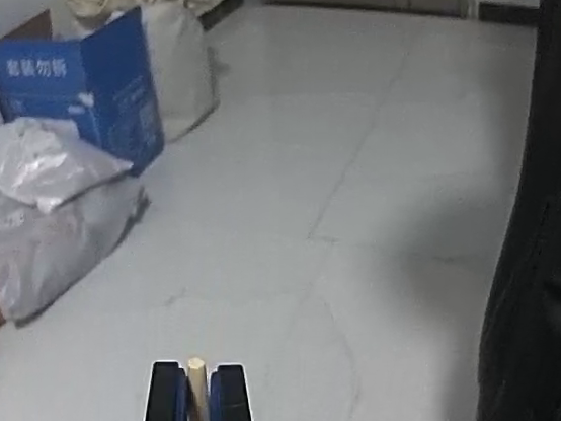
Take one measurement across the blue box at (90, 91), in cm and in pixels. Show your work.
Real span ~ 35.8 cm
Edge pixels: (1, 108), (152, 80)
Apparent span = sqrt((152 - 1)**2 + (108 - 80)**2) = 154 px
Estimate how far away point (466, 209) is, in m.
1.214
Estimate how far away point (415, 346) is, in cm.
94.5
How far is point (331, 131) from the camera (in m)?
1.547
